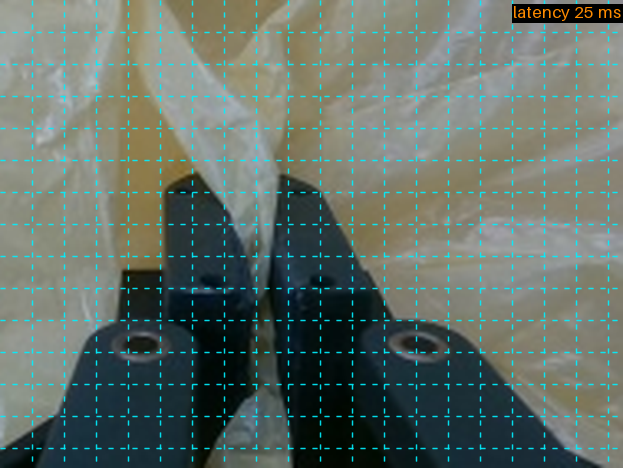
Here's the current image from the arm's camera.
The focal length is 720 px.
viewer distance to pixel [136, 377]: 0.07 metres
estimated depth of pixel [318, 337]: 0.08 metres
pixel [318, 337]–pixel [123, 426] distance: 0.03 metres
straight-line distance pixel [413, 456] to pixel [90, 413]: 0.03 metres
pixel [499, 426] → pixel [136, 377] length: 0.03 metres
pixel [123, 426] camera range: 0.06 metres
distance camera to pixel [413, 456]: 0.06 metres
